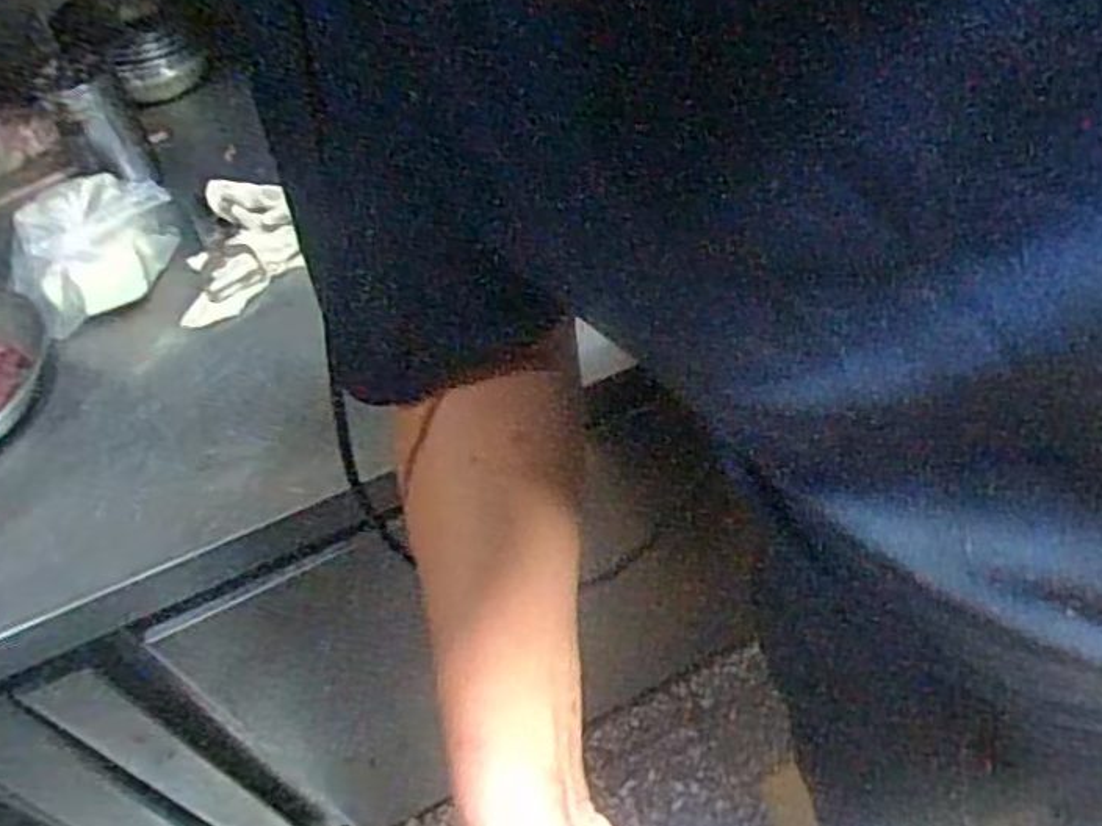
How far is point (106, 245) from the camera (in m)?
0.875
